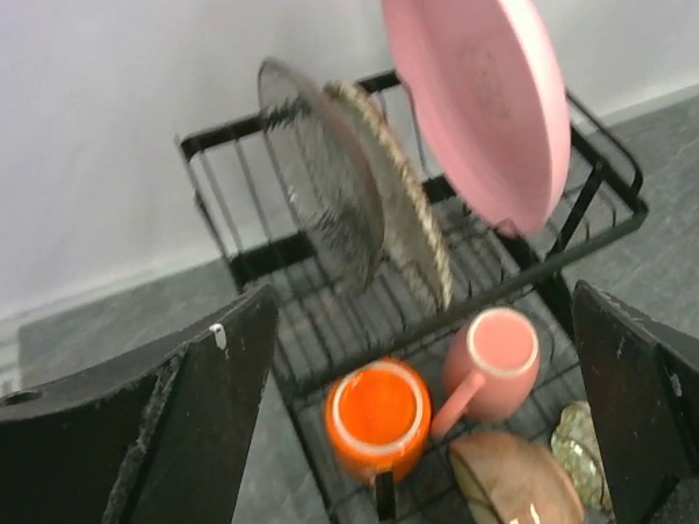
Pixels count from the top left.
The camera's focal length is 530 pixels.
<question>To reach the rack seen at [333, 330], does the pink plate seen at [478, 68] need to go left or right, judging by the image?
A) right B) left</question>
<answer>B</answer>
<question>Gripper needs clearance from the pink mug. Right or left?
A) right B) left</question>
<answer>B</answer>
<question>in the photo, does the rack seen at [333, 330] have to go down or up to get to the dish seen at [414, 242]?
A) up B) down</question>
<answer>A</answer>
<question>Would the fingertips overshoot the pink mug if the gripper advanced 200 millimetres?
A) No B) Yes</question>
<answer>B</answer>
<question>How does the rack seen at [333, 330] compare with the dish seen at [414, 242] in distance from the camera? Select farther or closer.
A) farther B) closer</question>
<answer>A</answer>
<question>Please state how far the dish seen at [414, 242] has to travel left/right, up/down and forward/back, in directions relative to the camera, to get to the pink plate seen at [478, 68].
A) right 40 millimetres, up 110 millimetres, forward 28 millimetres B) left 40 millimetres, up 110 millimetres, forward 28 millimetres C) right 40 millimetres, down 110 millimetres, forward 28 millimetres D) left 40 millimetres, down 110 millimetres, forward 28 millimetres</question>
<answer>A</answer>
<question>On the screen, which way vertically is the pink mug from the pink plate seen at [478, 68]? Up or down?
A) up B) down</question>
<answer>B</answer>
